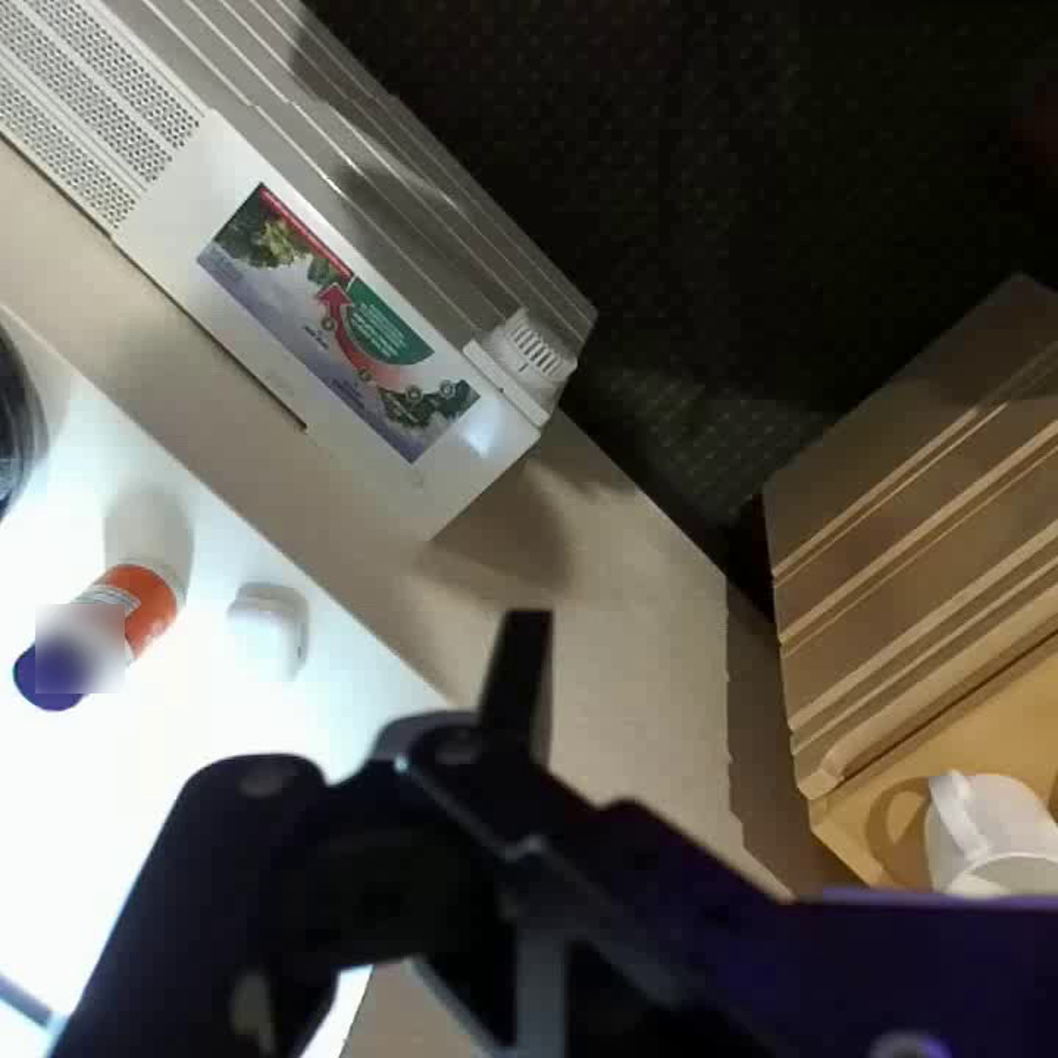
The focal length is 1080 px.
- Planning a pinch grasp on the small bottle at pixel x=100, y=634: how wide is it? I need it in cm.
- 4.3 centimetres or so.
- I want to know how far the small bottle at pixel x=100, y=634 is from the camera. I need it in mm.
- About 561 millimetres from the camera.
